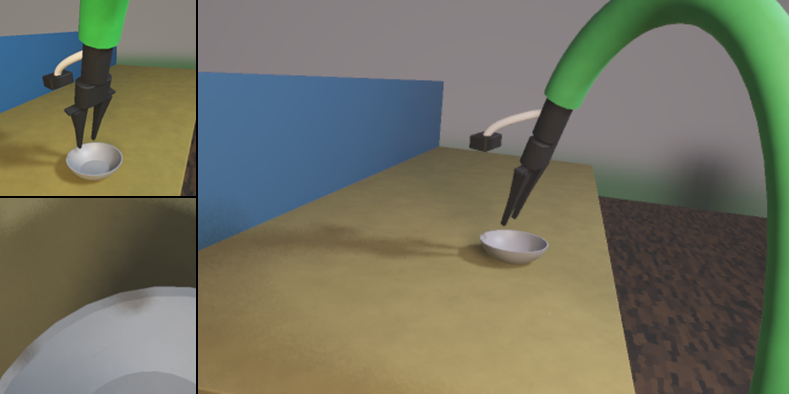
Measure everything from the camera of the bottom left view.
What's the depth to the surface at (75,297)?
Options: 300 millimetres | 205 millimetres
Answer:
205 millimetres
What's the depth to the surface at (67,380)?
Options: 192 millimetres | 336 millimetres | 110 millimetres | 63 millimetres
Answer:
192 millimetres
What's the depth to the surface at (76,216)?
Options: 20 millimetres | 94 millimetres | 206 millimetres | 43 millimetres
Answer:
206 millimetres
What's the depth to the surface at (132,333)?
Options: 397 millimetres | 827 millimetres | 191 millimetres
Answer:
191 millimetres
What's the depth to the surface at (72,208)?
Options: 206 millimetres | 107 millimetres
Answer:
206 millimetres
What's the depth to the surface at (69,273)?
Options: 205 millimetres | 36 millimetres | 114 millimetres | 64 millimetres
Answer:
205 millimetres
